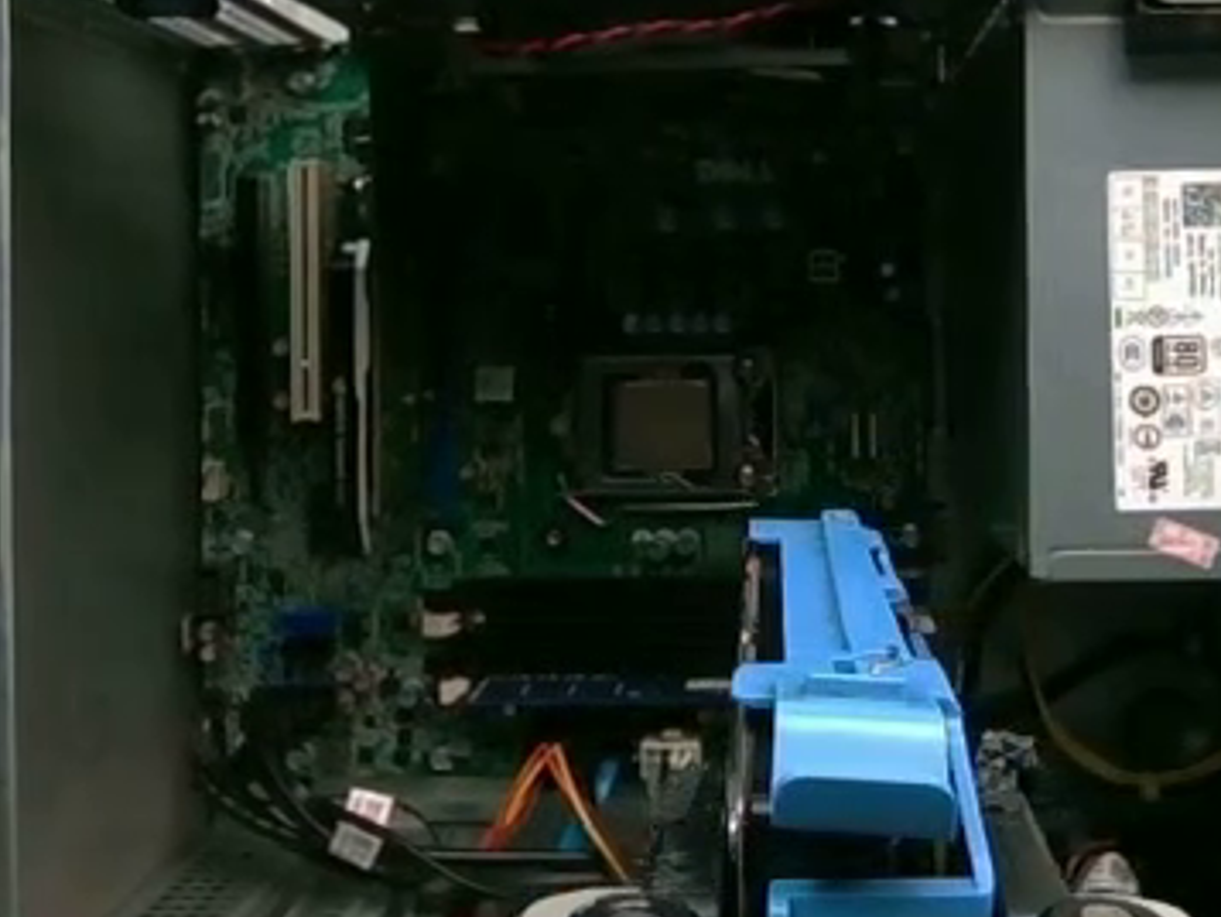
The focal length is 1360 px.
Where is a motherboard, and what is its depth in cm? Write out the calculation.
Pixel: (548, 326)
Edge pixels: (202, 415), (931, 425)
Span in pixels = sqrt((931 - 202)**2 + (425 - 415)**2) = 729 px
True span ~ 24.4 cm
Distance from the camera = focal length * true span / span in pixels = 1360 * 24.4 / 729 = 45.5 cm
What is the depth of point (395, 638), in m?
0.451
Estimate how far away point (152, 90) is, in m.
0.421
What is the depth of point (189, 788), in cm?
44.3
